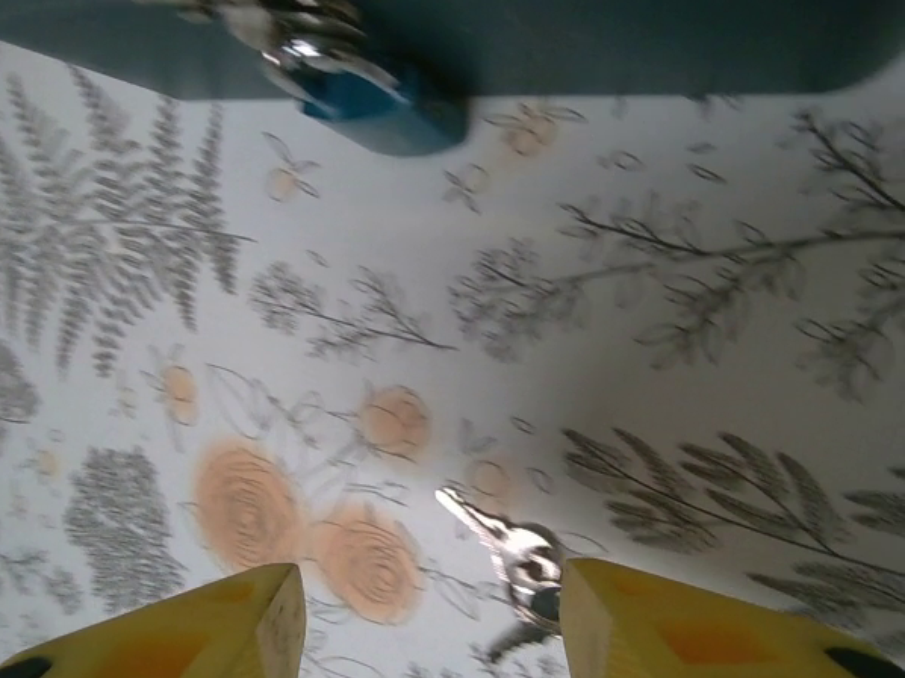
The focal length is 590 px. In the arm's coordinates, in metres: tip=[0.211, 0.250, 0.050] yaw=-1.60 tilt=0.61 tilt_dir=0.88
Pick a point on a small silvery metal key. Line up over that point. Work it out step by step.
Small silvery metal key: at (519, 553)
Going straight down, the gripper lands at: (517, 515)
Gap right in the picture ≈ 0.001 m
Gap up in the picture ≈ -0.008 m
Picture right, in the arm's axes = (cos(yaw), sin(yaw)) = (cos(-1.60), sin(-1.60)) = (-0.029, -1.000)
Picture up, in the arm's axes = (-sin(yaw), cos(yaw)) = (1.000, -0.029)
Move = gap right × picture right + gap up × picture up = 0.001 × (-0.029, -1.000) + (-0.008) × (1.000, -0.029) = (-0.008, -0.001) m
Target = tip + move = (0.211, 0.250) + (-0.008, -0.001) = (0.203, 0.249) m
Distance to move = √((-0.008)² + (-0.001)²) = 0.008 m
Lined up before the move (within 0.02 m)? 0.008 < 0.02, so yes
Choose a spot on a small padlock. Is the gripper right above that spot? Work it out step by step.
Small padlock: at (376, 106)
Going straight down, the gripper lands at: (517, 515)
Gap right in the picture ≈ -0.015 m
Gap up in the picture ≈ 0.081 m
Picture right, in the arm's axes = (cos(yaw), sin(yaw)) = (cos(-1.60), sin(-1.60)) = (-0.029, -1.000)
Picture up, in the arm's axes = (-sin(yaw), cos(yaw)) = (1.000, -0.029)
Move = gap right × picture right + gap up × picture up = -0.015 × (-0.029, -1.000) + 0.081 × (1.000, -0.029) = (0.081, 0.013) m
Target = tip + move = (0.211, 0.250) + (0.081, 0.013) = (0.292, 0.263) m
Distance to move = √(0.081² + 0.013²) = 0.082 m
Lined up (within 0.02 m)? 0.082 ≥ 0.02, so no
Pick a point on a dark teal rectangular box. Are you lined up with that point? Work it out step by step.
Dark teal rectangular box: at (618, 46)
Going straight down, the gripper lands at: (517, 515)
Gap right in the picture ≈ 0.026 m
Gap up in the picture ≈ 0.084 m
Picture right, in the arm's axes = (cos(yaw), sin(yaw)) = (cos(-1.60), sin(-1.60)) = (-0.029, -1.000)
Picture up, in the arm's axes = (-sin(yaw), cos(yaw)) = (1.000, -0.029)
Move = gap right × picture right + gap up × picture up = 0.026 × (-0.029, -1.000) + 0.084 × (1.000, -0.029) = (0.083, -0.028) m
Target = tip + move = (0.211, 0.250) + (0.083, -0.028) = (0.294, 0.222) m
Distance to move = √(0.083² + (-0.028)²) = 0.088 m
Lined up (within 0.02 m)? 0.088 ≥ 0.02, so no
